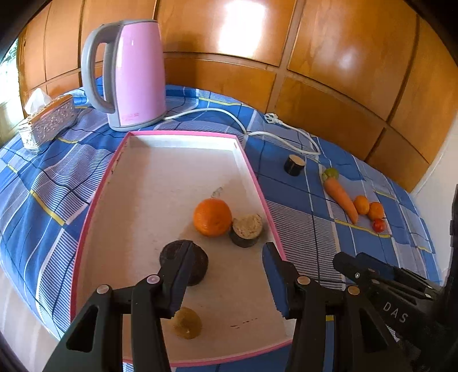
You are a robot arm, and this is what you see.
Query: Would you say the orange seen at (212, 219) is wider than 3 inches?
Result: No.
Query: Distance from the orange seen at (212, 219) to the dark round fruit seen at (169, 251) (inches)? Just the number.
Result: 1.9
Query: Is it the orange seen at (212, 219) or the pink kettle seen at (134, 75) that's closer to the camera?
Result: orange
